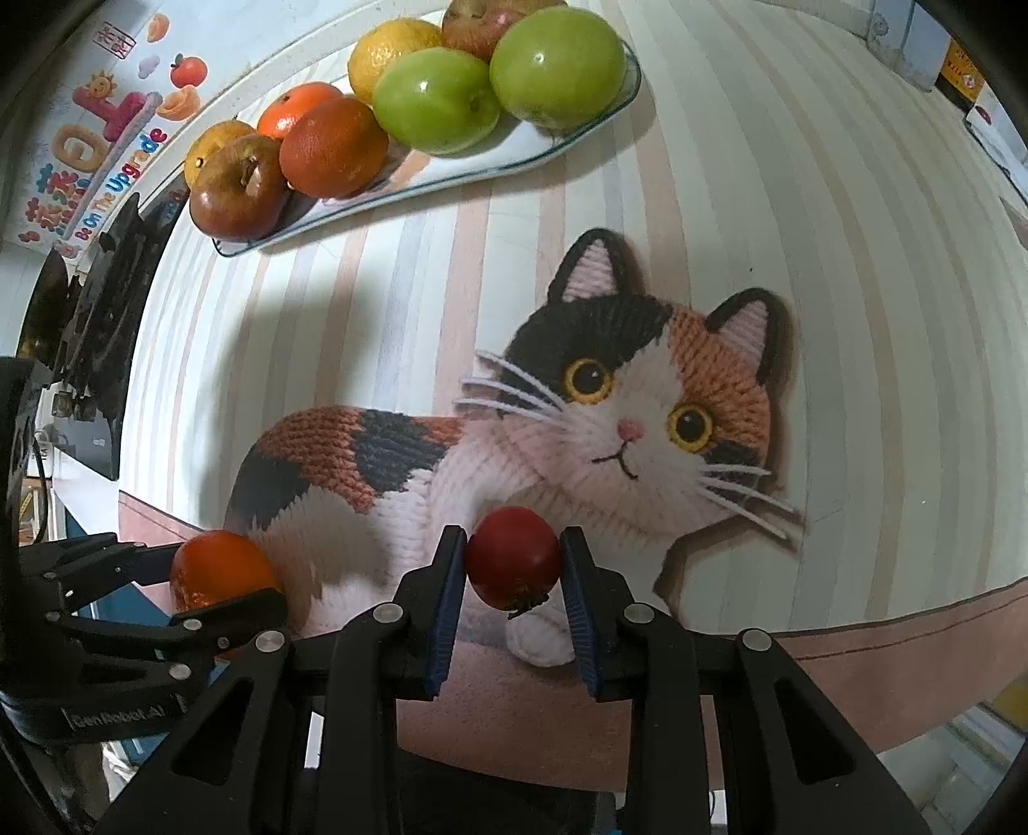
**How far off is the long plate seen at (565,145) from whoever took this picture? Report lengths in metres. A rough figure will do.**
0.12 metres

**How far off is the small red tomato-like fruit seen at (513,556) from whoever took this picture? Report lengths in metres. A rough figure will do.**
0.10 metres

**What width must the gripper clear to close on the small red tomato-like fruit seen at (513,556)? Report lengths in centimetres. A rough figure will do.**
3 centimetres

